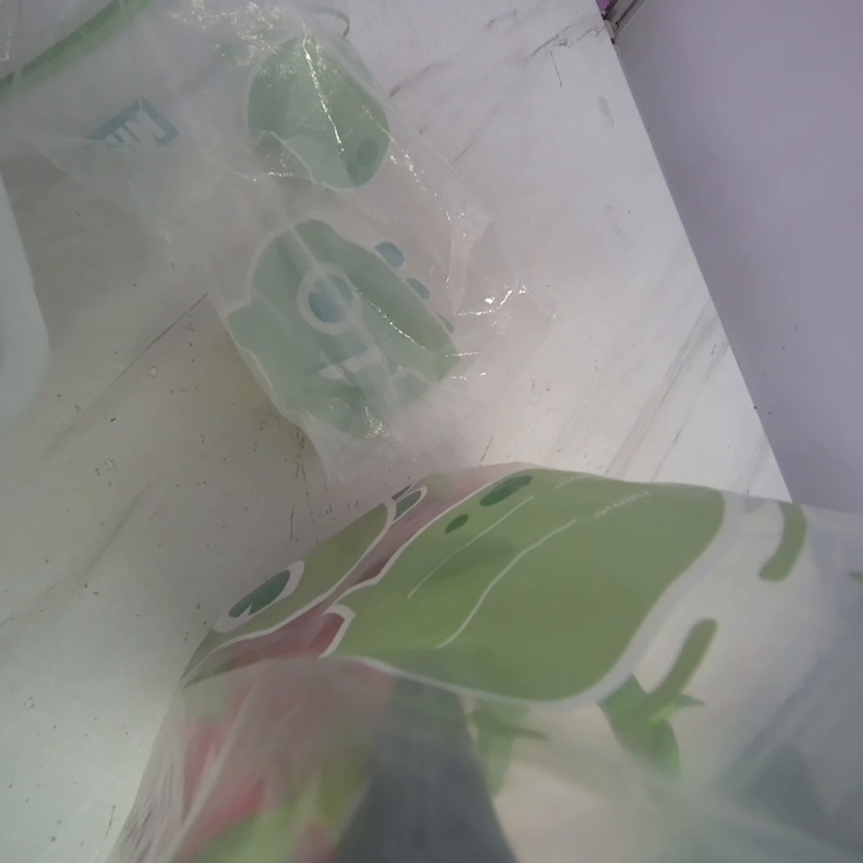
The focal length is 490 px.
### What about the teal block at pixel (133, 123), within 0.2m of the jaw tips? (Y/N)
N

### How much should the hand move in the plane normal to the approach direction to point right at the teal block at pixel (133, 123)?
left 0.184m; up 0.109m

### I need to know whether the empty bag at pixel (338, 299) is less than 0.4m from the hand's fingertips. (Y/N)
Y

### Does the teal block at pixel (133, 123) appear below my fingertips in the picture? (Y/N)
N

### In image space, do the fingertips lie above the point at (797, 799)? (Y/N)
Y

